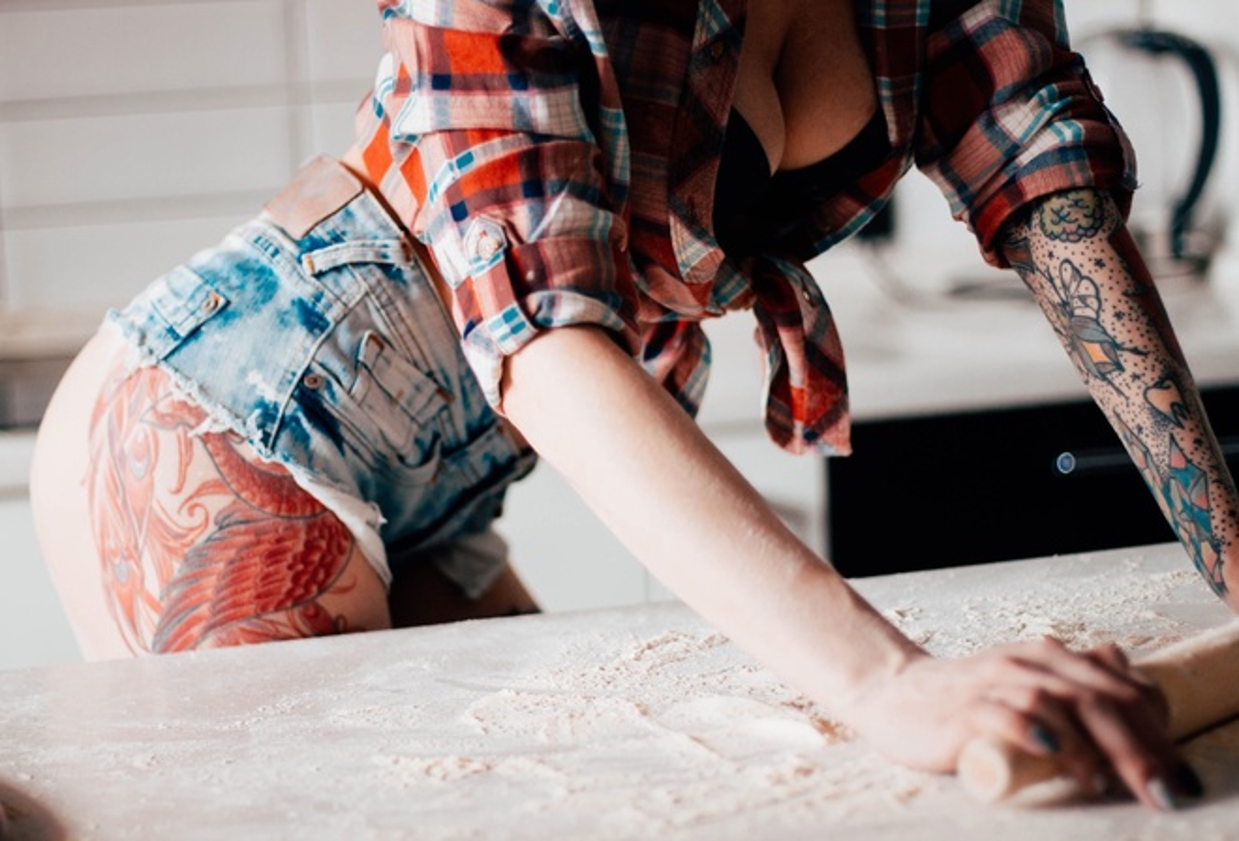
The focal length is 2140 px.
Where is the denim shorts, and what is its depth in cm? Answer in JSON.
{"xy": [342, 372], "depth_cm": 117.9}
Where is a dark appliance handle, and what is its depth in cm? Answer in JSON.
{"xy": [1206, 109], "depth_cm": 205.1}
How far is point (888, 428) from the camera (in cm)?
186.6
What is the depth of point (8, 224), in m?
2.108
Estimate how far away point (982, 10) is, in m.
1.170
